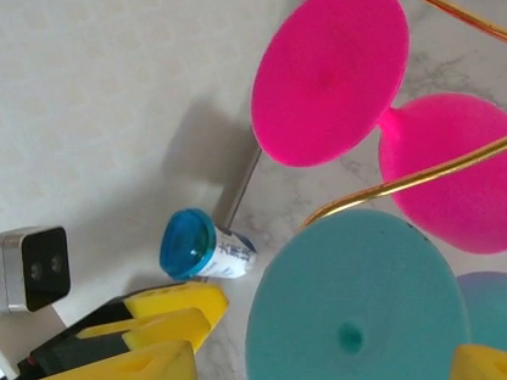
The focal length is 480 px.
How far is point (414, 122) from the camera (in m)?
0.222
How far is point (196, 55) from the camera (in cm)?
73.7
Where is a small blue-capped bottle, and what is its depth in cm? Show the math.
Location: (196, 247)
Endpoints: (166, 231), (239, 276)
Size in pixels = sqrt((239 - 166)**2 + (276 - 231)**2) = 86 px
Real size ~ 11.8 cm
Distance = focal length * real size / size in pixels = 480 * 11.8 / 86 = 65.9 cm
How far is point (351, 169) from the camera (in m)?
0.624
